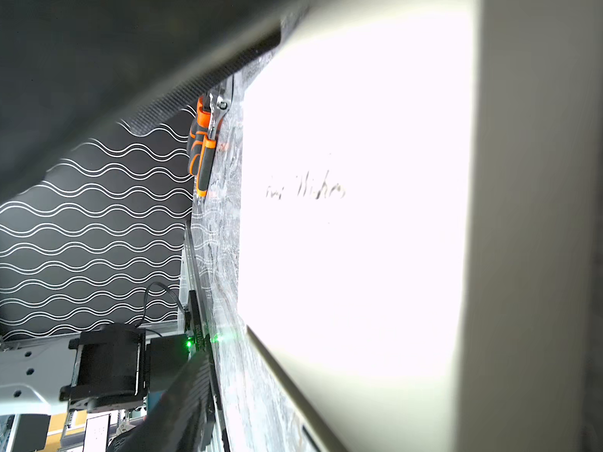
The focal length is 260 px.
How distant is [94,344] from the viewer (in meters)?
0.292

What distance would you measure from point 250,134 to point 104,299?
0.632m

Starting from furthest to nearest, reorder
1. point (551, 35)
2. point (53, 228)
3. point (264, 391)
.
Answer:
point (53, 228) > point (264, 391) > point (551, 35)

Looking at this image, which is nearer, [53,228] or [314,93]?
[314,93]

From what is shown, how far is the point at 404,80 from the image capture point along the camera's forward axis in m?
0.062

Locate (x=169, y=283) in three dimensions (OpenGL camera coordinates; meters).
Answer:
(-0.345, -0.139, -0.637)

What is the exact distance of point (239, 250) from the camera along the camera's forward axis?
0.200 metres

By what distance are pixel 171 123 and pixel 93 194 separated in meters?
0.206

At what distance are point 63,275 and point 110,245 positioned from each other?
11.4 cm

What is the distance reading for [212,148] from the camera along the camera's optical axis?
0.982ft

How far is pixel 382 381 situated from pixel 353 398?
15 millimetres

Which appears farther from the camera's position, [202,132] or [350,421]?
[202,132]

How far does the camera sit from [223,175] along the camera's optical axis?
0.248 meters

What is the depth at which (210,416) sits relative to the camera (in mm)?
272

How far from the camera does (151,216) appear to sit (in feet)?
1.784

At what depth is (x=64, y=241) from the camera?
0.481 m

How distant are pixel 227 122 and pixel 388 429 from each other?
243 millimetres

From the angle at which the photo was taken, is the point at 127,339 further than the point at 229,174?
Yes

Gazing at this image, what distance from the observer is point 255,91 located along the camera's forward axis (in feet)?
0.524

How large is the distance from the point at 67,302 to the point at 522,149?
0.770 meters

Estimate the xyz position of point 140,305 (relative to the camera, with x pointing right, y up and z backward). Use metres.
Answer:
(-0.414, -0.190, -0.624)

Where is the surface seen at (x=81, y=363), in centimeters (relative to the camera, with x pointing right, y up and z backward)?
(-25.4, -14.8, -27.4)

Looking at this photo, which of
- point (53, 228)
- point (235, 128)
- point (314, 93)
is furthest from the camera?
point (53, 228)
